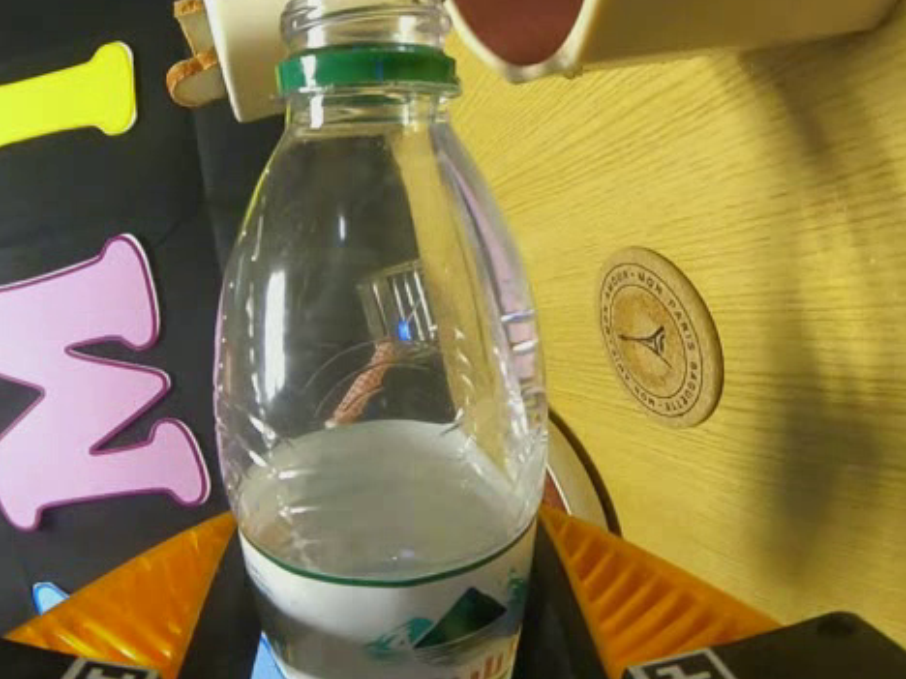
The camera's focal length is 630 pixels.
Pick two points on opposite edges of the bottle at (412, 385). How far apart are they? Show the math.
Actual size ≈ 5.8 cm
Edges: (215, 385), (539, 385)
Size in pixels = 539 − 215 = 324 px
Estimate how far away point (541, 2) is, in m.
0.135
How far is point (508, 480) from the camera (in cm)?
10.6
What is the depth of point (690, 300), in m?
0.257
